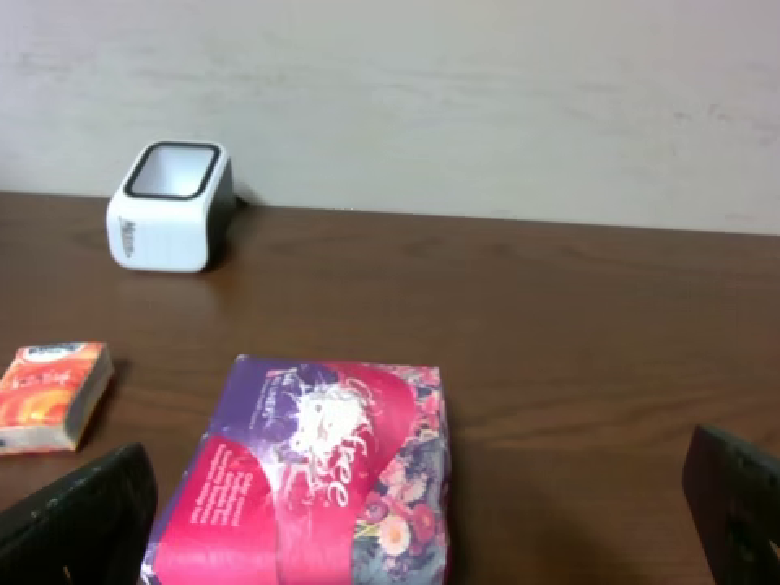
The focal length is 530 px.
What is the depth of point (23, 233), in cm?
51.8
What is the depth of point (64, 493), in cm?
7.4
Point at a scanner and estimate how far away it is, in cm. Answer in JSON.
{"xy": [171, 205], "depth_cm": 43.8}
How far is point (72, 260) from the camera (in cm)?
47.7
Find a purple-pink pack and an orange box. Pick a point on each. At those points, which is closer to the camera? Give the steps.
Purple-pink pack: at (314, 472), depth ≈ 22.5 cm
Orange box: at (39, 395), depth ≈ 29.1 cm
Compare the depths: 22.5 < 29.1
Answer: purple-pink pack
